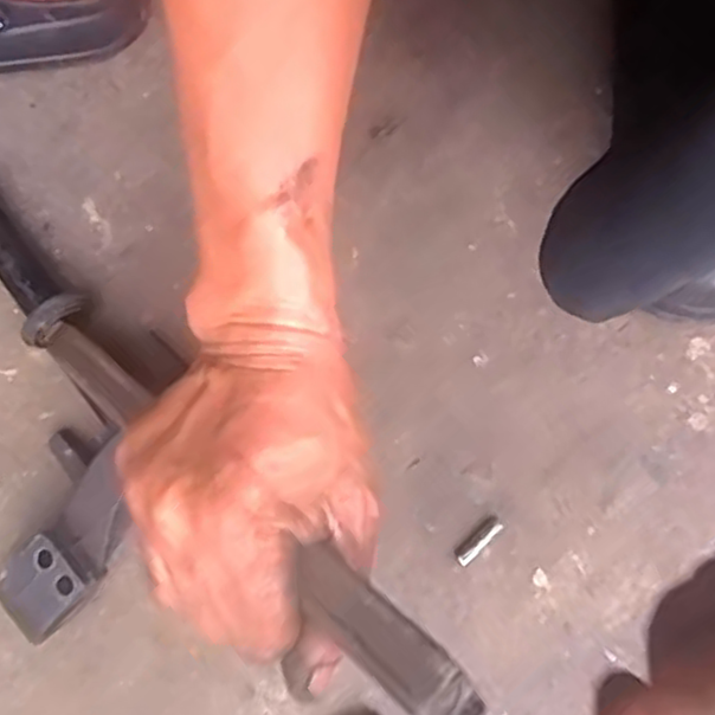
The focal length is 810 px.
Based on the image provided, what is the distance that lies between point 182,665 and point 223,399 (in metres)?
0.192

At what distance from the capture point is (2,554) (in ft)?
1.342

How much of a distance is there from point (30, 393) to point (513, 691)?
0.931ft

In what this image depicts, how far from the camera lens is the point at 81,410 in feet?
1.399

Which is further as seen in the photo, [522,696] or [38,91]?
[38,91]

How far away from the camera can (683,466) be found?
44.7 cm

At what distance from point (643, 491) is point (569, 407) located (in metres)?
0.053

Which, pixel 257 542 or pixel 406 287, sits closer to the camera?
pixel 257 542

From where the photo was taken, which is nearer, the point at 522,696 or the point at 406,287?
the point at 522,696

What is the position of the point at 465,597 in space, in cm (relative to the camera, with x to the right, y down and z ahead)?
(5.1, 11.4, 41.9)

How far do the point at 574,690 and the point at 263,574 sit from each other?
22.8cm

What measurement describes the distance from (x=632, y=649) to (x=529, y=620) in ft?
0.158

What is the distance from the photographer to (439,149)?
48.5 centimetres

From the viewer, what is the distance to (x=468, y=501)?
431 mm

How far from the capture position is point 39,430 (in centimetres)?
42.5

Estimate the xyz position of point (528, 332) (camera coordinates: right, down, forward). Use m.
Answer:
(0.093, -0.016, 0.459)

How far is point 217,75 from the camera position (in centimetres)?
25.8

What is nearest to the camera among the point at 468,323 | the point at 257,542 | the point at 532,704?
the point at 257,542

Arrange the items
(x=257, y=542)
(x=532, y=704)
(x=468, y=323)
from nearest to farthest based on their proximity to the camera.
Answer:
(x=257, y=542), (x=532, y=704), (x=468, y=323)

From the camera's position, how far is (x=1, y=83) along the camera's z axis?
47.3 centimetres

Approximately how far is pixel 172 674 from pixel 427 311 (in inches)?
8.88

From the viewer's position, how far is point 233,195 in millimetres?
271

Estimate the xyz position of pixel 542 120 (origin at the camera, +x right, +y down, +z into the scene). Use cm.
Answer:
(11.3, -14.6, 49.5)
